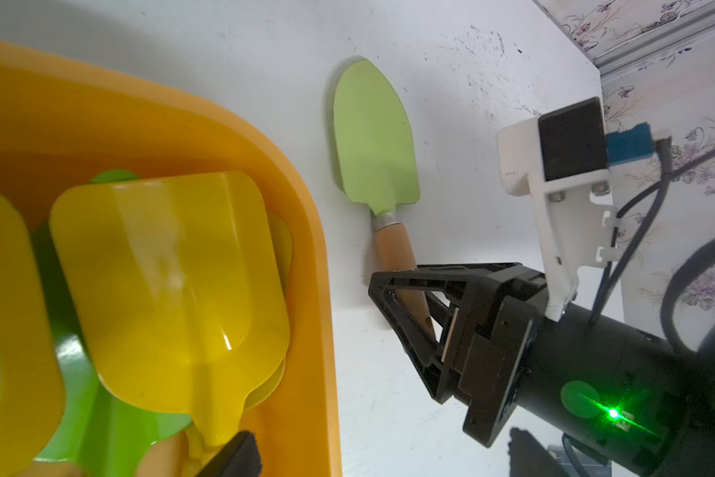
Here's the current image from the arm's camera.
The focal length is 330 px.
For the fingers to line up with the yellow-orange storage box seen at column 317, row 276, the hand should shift 3.0cm left.
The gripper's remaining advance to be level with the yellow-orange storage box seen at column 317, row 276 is 5.4cm.
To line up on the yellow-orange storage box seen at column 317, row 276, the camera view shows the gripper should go up.
